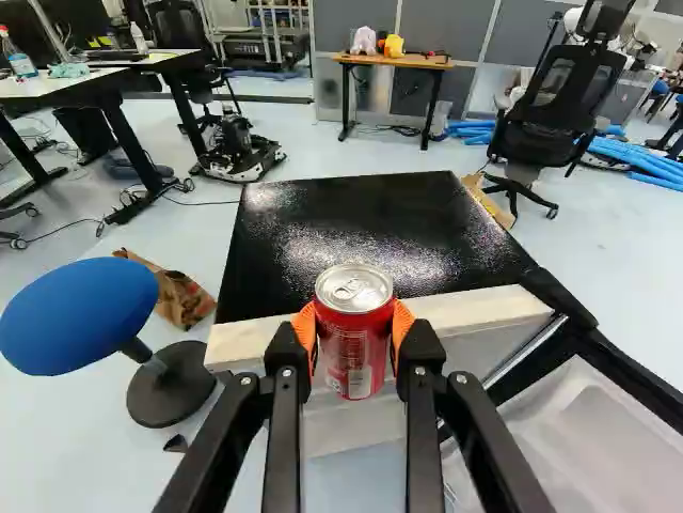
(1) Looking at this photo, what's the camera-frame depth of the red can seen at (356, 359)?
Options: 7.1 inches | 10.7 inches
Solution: 7.1 inches
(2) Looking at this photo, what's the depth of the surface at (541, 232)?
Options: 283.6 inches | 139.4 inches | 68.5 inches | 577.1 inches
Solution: 68.5 inches
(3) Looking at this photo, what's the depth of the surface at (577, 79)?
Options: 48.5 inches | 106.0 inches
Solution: 48.5 inches
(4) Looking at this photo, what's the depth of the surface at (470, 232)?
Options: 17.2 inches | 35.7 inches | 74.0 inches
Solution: 17.2 inches
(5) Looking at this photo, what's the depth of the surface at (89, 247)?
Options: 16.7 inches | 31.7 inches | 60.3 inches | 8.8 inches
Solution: 60.3 inches
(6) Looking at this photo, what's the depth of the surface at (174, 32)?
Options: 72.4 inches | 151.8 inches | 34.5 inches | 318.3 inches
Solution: 72.4 inches
